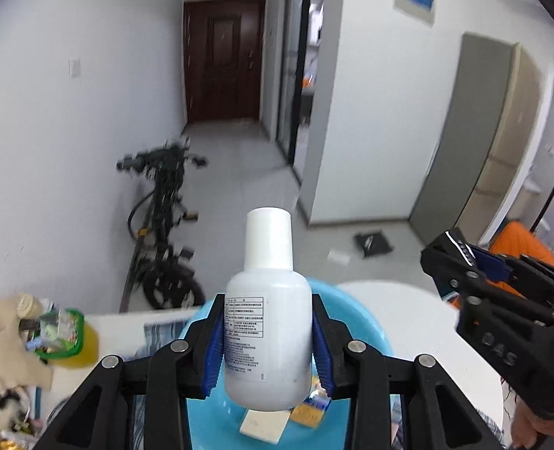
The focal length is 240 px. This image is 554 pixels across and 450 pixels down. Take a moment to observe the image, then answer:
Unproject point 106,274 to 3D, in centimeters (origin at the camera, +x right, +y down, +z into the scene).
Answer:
(-90.5, 25.0, 102.2)

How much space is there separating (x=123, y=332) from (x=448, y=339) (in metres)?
0.787

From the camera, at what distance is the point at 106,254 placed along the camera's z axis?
1053 millimetres

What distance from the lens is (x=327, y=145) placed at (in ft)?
4.754

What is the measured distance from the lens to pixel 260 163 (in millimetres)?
2586

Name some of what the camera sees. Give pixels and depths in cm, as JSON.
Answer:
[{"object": "cream flat block", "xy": [264, 423], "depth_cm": 25.9}]

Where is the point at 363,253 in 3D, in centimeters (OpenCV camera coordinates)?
(62.8, 19.8, 166.1)

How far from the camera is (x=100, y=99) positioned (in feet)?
2.961

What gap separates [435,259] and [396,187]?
1.773 meters

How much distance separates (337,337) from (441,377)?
0.140 ft

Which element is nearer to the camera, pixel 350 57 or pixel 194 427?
pixel 194 427

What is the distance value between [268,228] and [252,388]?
0.237 ft

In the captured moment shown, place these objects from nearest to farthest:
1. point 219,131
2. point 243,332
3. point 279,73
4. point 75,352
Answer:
1. point 243,332
2. point 75,352
3. point 279,73
4. point 219,131

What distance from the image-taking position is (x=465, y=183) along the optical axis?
1.289m

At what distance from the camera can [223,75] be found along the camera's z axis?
3.089 metres

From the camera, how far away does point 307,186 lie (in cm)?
184.4

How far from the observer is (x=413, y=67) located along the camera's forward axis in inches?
43.56

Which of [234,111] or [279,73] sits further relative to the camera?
[234,111]
